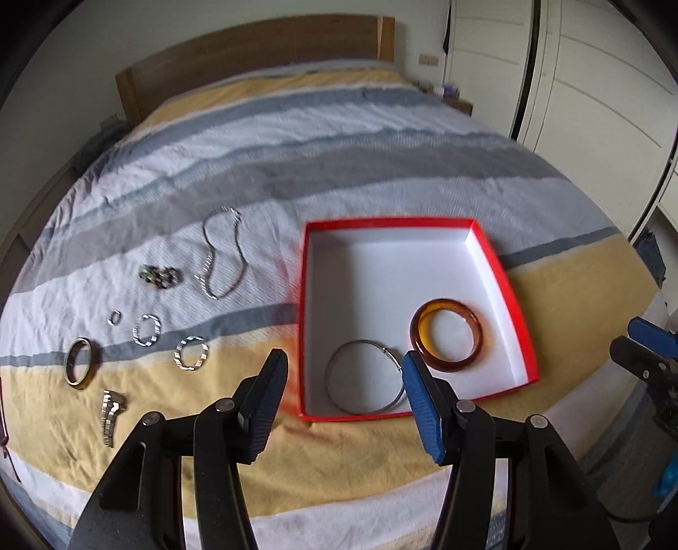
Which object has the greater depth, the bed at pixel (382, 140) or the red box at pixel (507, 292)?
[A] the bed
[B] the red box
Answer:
A
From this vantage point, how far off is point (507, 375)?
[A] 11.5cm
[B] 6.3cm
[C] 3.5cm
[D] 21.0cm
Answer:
D
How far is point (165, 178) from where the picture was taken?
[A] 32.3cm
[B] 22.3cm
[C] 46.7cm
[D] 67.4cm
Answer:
C
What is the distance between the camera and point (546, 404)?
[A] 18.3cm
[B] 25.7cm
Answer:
A
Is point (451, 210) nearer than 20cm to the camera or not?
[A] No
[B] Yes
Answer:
A
